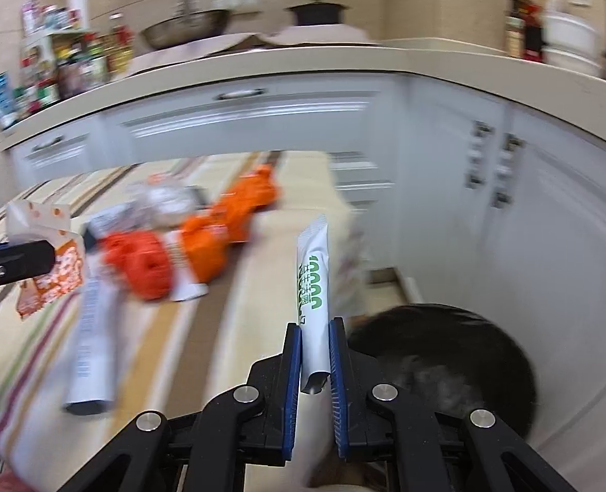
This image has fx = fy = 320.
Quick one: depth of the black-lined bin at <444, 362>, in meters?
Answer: 0.429 meters.
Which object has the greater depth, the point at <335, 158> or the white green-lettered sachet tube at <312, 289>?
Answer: The point at <335, 158>.
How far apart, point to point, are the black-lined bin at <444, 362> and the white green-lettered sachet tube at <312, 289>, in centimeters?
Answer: 40.3 centimeters.
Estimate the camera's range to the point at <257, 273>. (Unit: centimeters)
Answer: 24.8 centimeters.
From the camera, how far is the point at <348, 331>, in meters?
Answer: 0.402 meters.
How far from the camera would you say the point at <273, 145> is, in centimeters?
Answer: 77.4 centimeters.
